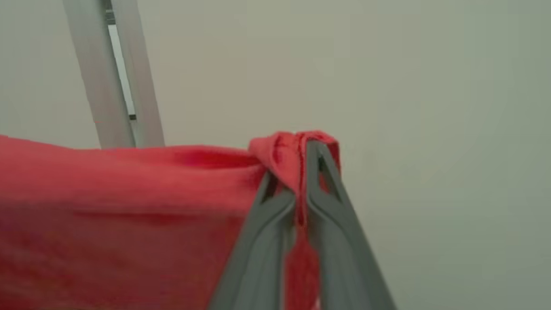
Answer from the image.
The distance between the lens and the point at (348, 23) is 15 inches.
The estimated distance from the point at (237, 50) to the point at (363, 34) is 6 inches.
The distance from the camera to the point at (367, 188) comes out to 18 inches.
